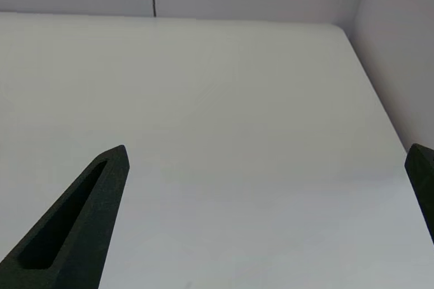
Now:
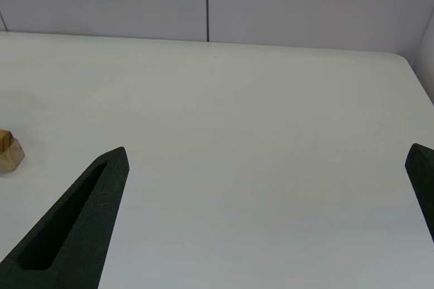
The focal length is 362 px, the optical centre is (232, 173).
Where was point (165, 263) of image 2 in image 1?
[127, 230]
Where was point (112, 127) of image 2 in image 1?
[65, 108]
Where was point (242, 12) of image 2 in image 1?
out of view
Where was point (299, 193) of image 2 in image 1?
[244, 160]
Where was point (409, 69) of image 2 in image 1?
[345, 39]
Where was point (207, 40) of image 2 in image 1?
[153, 15]
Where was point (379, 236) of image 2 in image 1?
[313, 193]
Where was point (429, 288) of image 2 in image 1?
[352, 233]
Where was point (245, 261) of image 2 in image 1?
[197, 223]
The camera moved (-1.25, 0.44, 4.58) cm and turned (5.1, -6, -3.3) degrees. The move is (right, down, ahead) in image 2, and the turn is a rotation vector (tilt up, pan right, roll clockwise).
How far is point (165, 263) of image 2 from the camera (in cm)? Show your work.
In image 1: (127, 230)
Lens distortion: small
Without the rotation = (127, 230) rotated by (-5.1, 6, 3.3) degrees = (162, 257)
Parallax in y = 257 - 263 = -6 px, too small to triangulate
Depth by eye ≈ 34.4 cm
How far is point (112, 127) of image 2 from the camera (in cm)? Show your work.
In image 1: (65, 108)
Lens distortion: small
Without the rotation = (65, 108) rotated by (-5.1, 6, 3.3) degrees = (114, 135)
Parallax in y = 135 - 127 = 8 px, too small to triangulate
Depth by eye ≈ 49.9 cm
